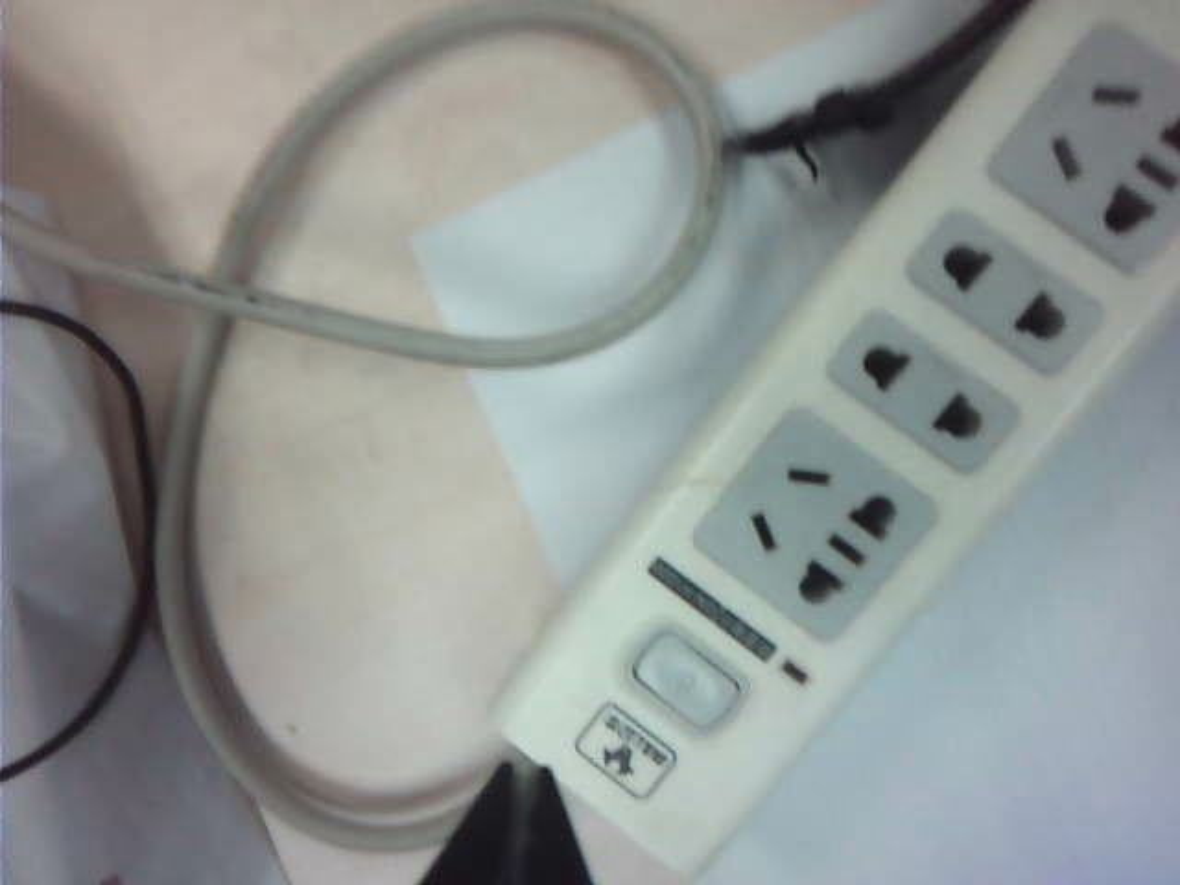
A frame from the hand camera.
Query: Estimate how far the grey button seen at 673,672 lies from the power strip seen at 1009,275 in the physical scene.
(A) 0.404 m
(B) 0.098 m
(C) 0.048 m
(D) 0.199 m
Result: B
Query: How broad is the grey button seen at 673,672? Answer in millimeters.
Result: 12 mm
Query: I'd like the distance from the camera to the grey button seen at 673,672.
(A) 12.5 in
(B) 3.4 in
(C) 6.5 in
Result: C
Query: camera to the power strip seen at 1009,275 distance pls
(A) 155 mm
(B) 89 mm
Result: A
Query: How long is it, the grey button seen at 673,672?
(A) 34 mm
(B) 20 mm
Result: B
